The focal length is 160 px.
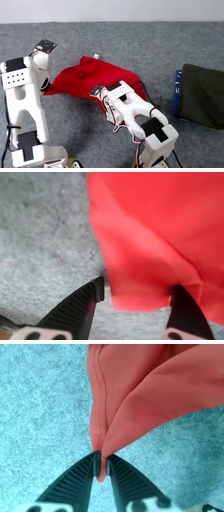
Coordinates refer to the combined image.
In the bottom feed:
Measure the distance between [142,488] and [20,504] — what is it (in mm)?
262

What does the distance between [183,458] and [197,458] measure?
1.8 centimetres

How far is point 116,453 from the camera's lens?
22.5 cm

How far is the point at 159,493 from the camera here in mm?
83

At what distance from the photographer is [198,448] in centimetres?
21.5

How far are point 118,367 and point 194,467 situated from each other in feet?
0.558

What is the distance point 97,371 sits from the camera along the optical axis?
6.87 inches

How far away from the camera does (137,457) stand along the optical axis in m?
0.225

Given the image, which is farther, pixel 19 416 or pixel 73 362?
pixel 19 416

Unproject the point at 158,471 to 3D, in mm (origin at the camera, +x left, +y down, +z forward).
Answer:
(-68, 62, 228)

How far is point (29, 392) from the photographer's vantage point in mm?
212

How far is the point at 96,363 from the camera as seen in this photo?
0.567ft

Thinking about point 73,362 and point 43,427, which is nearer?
point 73,362

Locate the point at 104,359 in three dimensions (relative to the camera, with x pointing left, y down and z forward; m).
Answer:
(0.008, -0.074, 0.170)

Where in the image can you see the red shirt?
[140, 397]

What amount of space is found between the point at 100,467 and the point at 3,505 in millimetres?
249

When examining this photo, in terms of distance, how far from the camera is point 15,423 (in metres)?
0.225
